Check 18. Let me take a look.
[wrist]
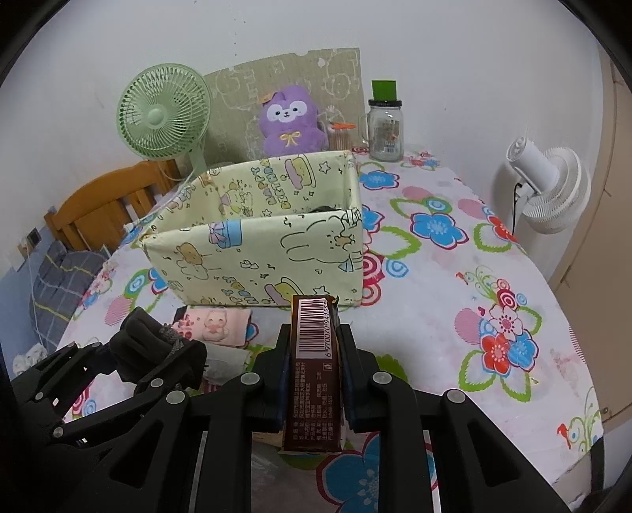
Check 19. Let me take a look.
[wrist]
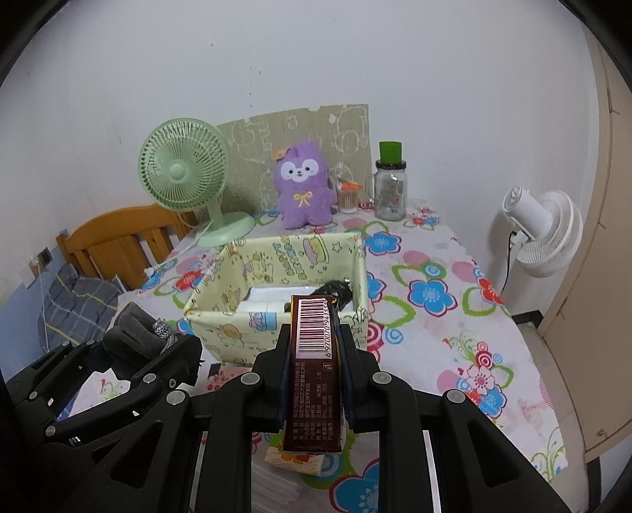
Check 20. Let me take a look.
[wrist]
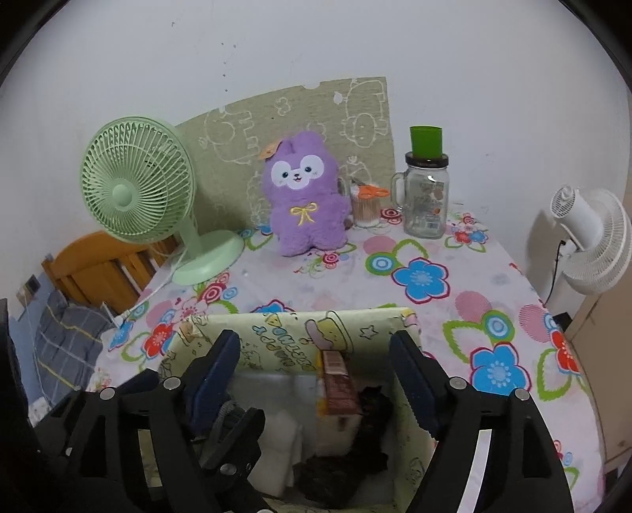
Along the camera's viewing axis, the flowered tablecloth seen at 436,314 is 10.4 inches out.
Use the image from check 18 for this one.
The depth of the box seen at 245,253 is 7.0 inches.
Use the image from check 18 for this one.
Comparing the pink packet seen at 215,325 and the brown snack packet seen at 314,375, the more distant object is the pink packet.
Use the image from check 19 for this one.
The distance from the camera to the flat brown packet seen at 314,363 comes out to 3.6 inches.
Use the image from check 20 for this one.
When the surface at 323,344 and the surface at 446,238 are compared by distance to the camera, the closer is the surface at 323,344.
